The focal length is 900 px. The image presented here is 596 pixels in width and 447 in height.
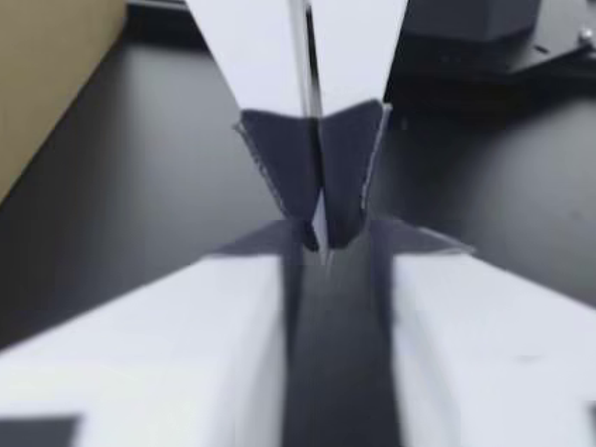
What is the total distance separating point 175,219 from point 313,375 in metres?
0.126

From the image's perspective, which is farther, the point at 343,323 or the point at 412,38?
the point at 412,38

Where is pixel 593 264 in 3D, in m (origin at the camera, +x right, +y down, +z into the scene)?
(0.150, 0.021, 0.451)

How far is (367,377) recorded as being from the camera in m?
0.393

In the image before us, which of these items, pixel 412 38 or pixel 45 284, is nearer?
pixel 45 284

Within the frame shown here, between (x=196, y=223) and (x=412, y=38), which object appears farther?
(x=412, y=38)

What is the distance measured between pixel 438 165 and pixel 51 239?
0.215 metres

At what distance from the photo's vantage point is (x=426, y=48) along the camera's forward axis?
1.885 ft

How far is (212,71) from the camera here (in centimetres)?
58.9

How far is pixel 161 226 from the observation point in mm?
467

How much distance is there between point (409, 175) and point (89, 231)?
176 mm

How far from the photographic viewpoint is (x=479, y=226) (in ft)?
1.549

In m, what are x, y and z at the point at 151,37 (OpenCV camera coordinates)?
(-0.100, -0.128, 0.619)

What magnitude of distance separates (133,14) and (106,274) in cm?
25.6

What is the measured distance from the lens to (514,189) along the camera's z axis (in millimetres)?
497

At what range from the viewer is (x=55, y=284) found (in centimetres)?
43.3

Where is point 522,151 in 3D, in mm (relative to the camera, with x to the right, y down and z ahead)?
(133, -43, 526)

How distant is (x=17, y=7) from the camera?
0.458 m

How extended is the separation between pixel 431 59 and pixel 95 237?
240 millimetres

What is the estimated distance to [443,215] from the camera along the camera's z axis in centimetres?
47.8

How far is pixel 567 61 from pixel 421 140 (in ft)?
0.418
